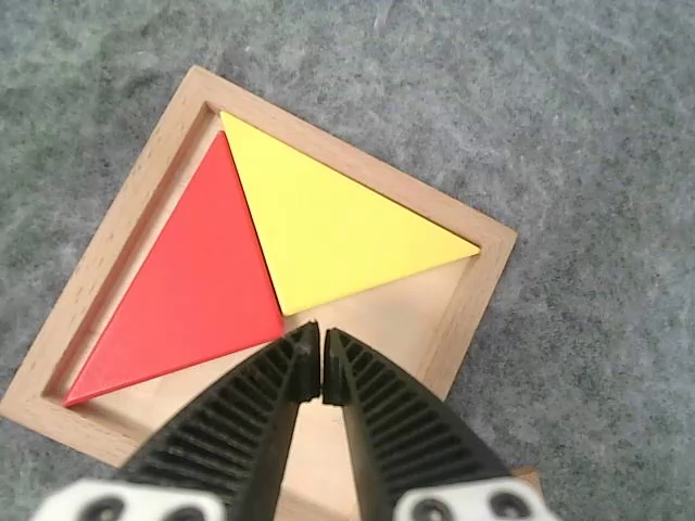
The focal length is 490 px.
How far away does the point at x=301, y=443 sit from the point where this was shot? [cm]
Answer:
15.8 centimeters
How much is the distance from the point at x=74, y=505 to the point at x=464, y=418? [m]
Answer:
0.127 meters
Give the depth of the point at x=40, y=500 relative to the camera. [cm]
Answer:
14.8 centimeters
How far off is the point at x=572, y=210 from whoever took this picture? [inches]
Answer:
6.9 inches
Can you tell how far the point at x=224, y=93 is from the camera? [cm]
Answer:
16.0 centimeters
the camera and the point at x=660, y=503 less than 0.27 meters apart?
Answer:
Yes
